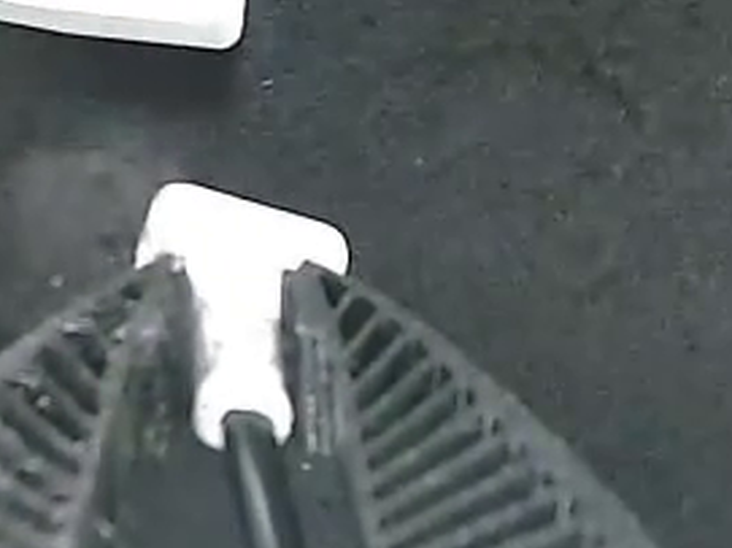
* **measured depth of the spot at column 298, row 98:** 0.230 meters.
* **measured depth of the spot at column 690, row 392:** 0.242 meters.
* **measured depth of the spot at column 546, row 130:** 0.239 meters.
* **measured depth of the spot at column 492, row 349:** 0.235 meters.
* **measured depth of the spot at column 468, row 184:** 0.235 meters.
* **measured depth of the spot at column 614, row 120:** 0.241 meters.
